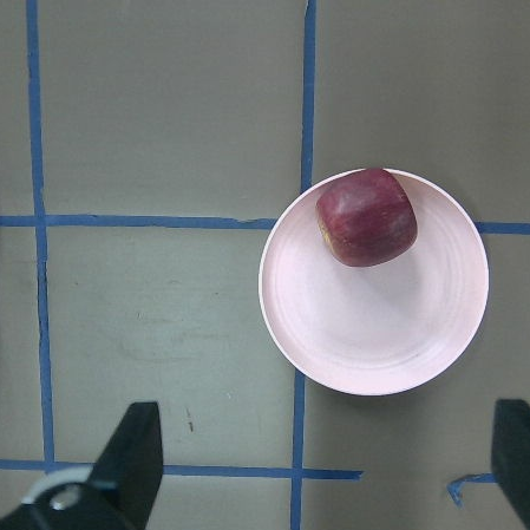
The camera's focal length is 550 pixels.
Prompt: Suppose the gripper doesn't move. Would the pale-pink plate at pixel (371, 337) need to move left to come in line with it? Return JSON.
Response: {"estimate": true}

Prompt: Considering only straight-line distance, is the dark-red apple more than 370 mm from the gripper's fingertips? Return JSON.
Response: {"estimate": false}

